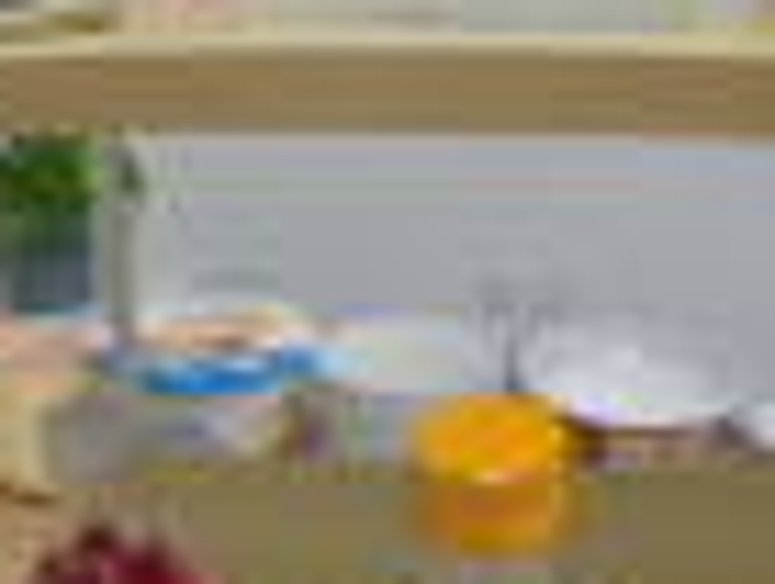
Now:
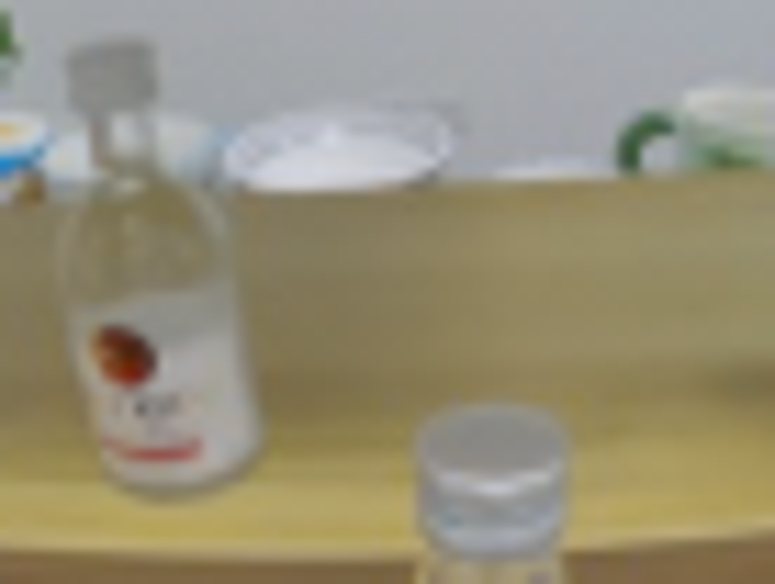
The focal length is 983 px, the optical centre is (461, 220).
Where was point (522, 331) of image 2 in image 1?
out of view
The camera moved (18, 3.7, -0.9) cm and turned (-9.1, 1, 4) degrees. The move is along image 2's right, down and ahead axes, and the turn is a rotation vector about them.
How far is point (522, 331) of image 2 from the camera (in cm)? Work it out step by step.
In image 1: out of view, so can't triangulate
Estimated depth ≈ 27.1 cm
